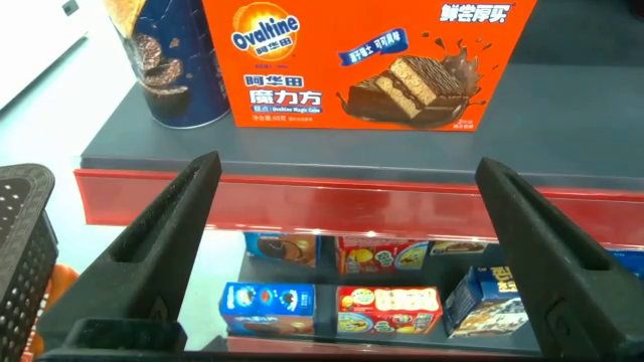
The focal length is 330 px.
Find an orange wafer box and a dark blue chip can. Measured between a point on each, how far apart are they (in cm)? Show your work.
Orange wafer box: at (358, 64), depth ≈ 20.6 cm
Dark blue chip can: at (162, 25), depth ≈ 19.2 cm
Gap across the image ≈ 11.7 cm
Depth gap = 20.6 − 19.2 = 1.4 cm
Distance = √(gap across the image² + depth gap²) = √(11.7² + 1.4²) = 11.8 cm
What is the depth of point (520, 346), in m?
0.517
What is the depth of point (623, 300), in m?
0.070
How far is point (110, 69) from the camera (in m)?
1.858
